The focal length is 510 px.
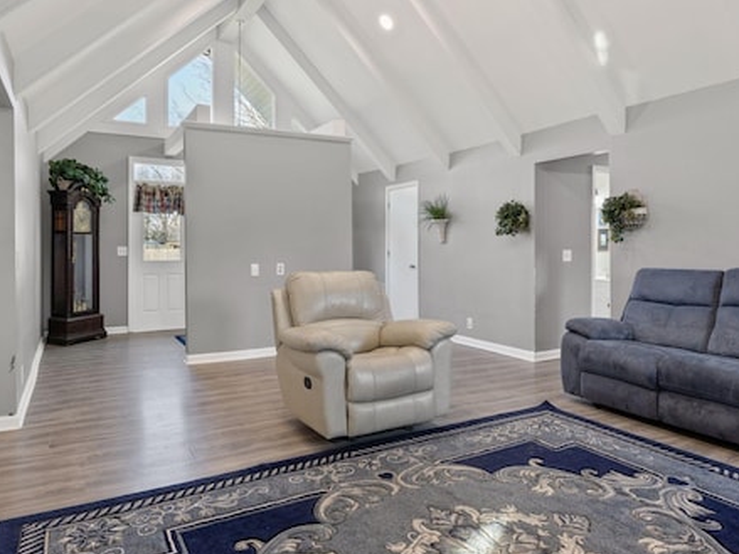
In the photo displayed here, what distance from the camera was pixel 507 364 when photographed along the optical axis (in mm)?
5249

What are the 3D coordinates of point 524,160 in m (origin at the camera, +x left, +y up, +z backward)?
(-1.68, 1.27, -5.51)

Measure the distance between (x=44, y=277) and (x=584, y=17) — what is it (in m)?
6.95

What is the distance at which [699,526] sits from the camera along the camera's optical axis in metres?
2.22

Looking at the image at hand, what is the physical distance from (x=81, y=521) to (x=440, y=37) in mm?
4631

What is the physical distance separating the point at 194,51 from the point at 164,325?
12.9 feet

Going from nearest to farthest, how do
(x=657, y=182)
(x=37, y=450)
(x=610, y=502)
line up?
(x=610, y=502) < (x=37, y=450) < (x=657, y=182)

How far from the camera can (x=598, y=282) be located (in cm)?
663

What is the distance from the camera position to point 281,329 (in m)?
3.46

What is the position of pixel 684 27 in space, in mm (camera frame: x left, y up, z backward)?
(-2299, 1827, -3682)

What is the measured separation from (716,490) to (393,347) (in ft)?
6.02

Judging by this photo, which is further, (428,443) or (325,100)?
(325,100)

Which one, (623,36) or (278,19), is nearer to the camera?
(623,36)

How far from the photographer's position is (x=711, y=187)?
4.06m

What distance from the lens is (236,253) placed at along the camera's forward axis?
17.5 feet

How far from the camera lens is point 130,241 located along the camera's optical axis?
7.16 metres

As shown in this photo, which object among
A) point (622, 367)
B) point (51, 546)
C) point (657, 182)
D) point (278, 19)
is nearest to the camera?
point (51, 546)

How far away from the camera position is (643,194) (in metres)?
4.52

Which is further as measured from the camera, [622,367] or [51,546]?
[622,367]

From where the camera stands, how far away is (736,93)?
3.84 meters

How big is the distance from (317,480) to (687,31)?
3983 mm

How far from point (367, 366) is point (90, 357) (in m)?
3.85

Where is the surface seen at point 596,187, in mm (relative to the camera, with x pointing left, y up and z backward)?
(-2657, 1054, -5978)
